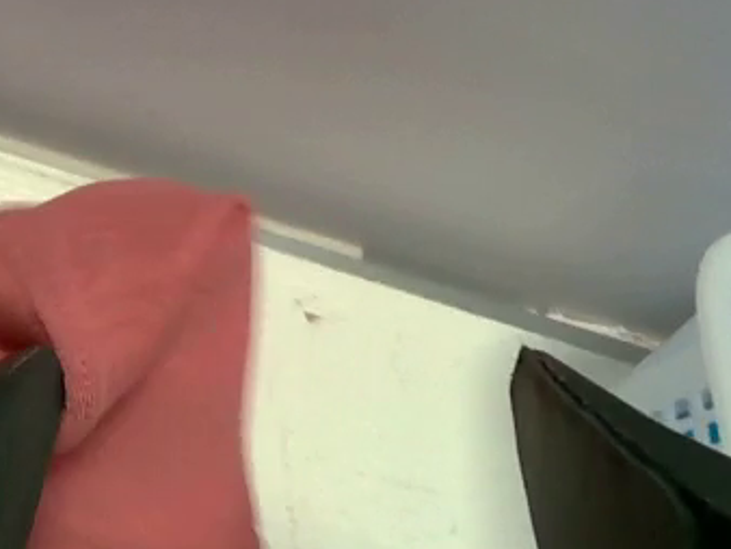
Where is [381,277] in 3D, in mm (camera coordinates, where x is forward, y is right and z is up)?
(328, 6, -1)

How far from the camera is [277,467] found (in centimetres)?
27.6

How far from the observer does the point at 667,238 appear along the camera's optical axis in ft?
1.068

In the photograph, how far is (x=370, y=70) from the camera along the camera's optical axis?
0.808ft

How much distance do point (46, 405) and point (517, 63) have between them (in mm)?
162

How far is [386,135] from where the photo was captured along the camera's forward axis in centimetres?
27.5

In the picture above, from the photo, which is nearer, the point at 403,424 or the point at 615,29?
the point at 615,29

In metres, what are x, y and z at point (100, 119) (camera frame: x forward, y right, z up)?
(0.272, -0.087, 0.050)

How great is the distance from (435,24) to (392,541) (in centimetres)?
16.8

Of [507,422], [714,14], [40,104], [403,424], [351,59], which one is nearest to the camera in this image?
[714,14]

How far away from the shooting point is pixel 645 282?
0.357m

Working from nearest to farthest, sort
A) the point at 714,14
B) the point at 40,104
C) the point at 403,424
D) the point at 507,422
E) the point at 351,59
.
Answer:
the point at 714,14
the point at 351,59
the point at 40,104
the point at 403,424
the point at 507,422

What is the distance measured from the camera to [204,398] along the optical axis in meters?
0.260

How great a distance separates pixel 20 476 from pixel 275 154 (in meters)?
0.176

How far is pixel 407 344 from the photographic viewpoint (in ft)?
1.052

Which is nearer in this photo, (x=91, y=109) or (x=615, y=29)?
(x=615, y=29)

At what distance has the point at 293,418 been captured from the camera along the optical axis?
0.285 m

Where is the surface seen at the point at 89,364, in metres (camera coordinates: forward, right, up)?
(0.231, -0.077, -0.025)

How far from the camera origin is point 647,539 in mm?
92

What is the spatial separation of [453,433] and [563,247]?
0.278 ft

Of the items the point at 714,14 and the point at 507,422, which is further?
the point at 507,422

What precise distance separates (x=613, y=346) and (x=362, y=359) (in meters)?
0.127

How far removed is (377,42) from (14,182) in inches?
4.89
